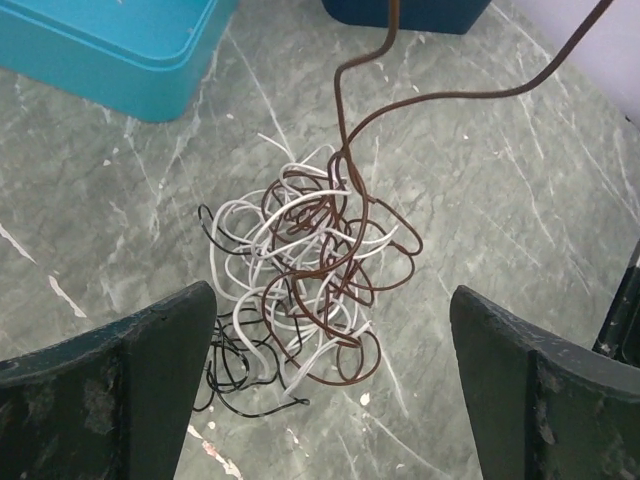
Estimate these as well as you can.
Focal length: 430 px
Out of pixel (364, 60) and pixel (88, 235), closest to the camera is pixel (88, 235).
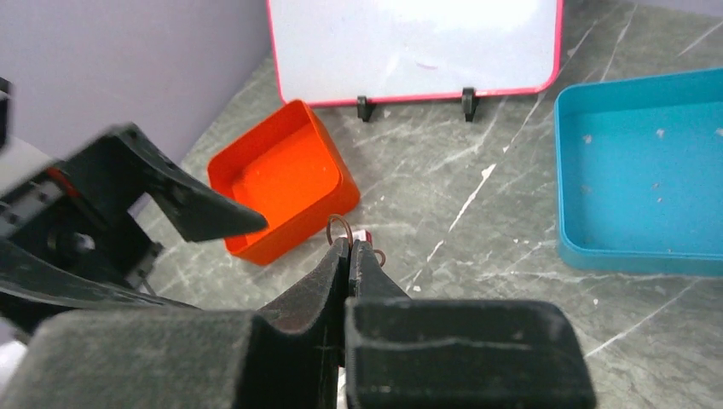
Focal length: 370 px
Out of pixel (405, 250) and pixel (317, 60), closest to the camera is pixel (405, 250).
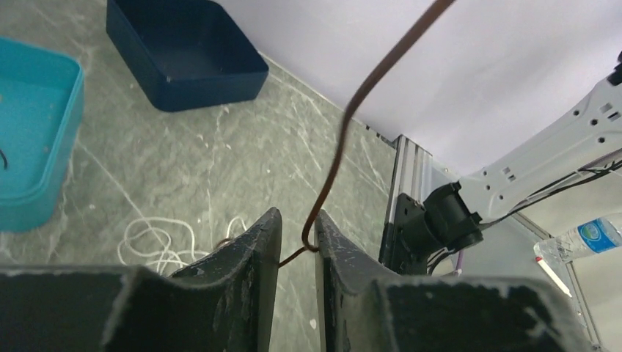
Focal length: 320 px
Out of pixel (606, 48) and pixel (213, 155), closest to the camera is pixel (213, 155).
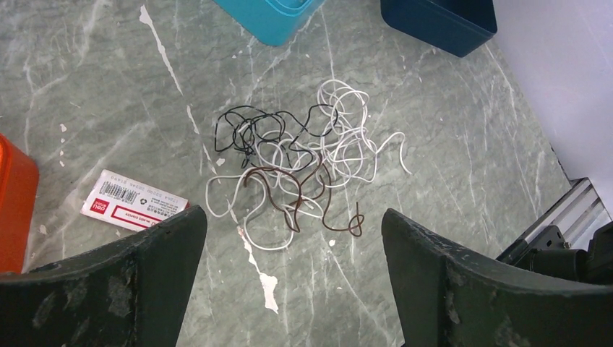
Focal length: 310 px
Out of pixel (568, 26) and pixel (318, 312), closest to the camera is pixel (318, 312).
